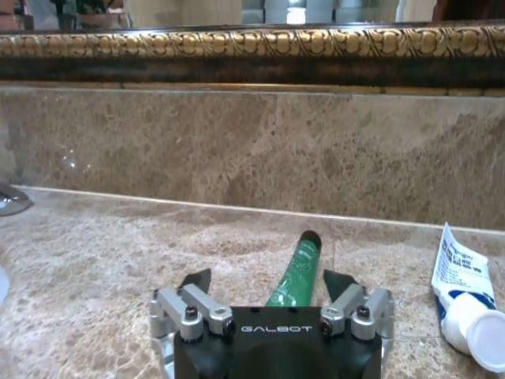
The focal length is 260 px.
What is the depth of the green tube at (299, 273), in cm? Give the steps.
Real span: about 2.6 cm
Opposite edges: (287, 267), (315, 281)
Apparent span = sqrt((315 - 287)^2 + (281 - 267)^2) = 31 px
Depth = focal length * real span / apparent span = 260 * 2.6 / 31 = 21.8 cm
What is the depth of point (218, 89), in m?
0.34
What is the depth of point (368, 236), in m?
0.31
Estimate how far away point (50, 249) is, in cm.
28.7
